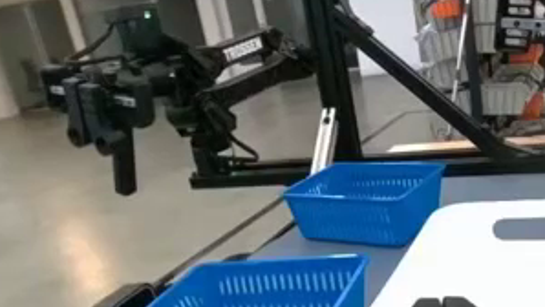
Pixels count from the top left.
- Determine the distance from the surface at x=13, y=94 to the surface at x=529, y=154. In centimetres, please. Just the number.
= 409.0
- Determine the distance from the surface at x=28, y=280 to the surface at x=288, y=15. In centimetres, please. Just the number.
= 212.7
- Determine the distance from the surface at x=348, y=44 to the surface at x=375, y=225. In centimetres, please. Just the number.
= 30.9
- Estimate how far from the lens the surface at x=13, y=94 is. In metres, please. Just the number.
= 4.263
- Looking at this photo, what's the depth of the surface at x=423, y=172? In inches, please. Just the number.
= 25.0
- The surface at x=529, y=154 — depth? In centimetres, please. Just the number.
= 68.4
